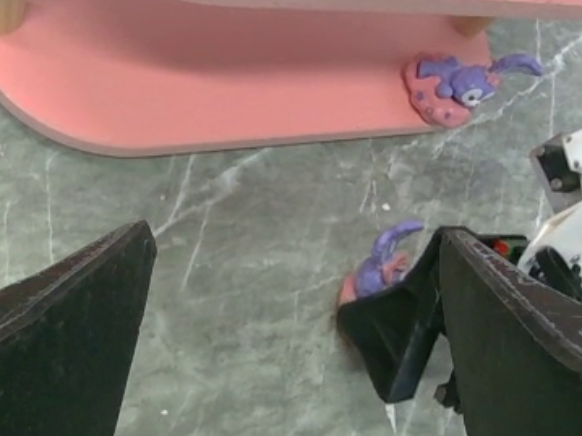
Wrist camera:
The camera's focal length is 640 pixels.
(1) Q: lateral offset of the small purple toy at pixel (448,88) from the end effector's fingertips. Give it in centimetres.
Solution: 9.4 centimetres to the right.
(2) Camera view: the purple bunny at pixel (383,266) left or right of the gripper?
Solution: Right.
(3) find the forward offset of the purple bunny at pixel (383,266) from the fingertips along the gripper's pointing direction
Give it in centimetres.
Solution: 13.3 centimetres.
